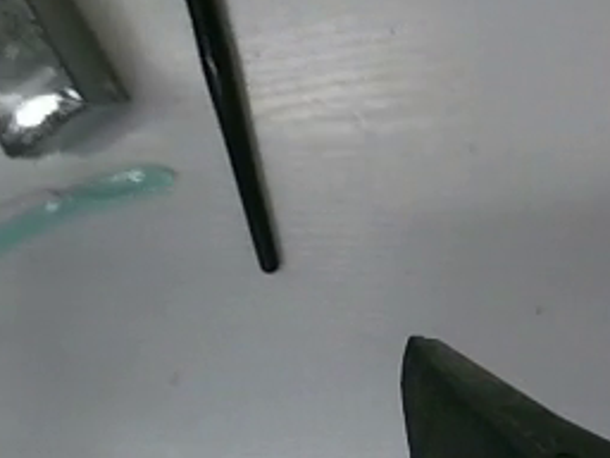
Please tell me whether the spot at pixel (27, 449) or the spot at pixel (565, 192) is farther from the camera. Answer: spot at pixel (27, 449)
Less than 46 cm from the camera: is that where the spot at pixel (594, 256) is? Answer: yes
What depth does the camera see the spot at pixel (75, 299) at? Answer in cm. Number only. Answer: 39.2
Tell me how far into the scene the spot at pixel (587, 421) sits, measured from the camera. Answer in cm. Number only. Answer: 34.9
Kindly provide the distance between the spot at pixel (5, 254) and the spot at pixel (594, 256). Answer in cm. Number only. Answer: 23.7
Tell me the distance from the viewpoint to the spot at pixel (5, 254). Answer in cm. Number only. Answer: 39.7
